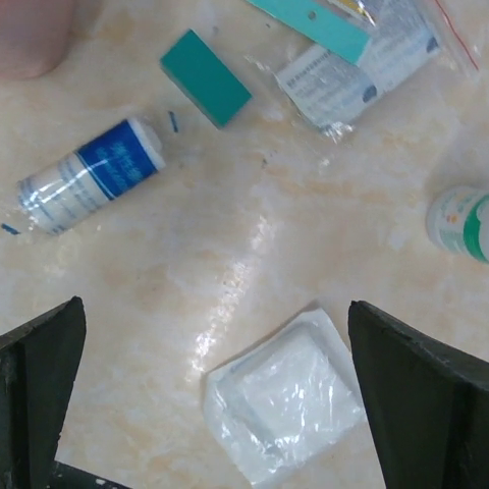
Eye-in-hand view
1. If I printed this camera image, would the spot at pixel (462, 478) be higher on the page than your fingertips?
No.
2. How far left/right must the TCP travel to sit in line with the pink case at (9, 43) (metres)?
Best guess: 0.096m left.
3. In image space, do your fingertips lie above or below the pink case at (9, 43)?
In the photo, the fingertips are below the pink case at (9, 43).
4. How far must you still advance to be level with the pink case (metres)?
Estimated 0.120m.
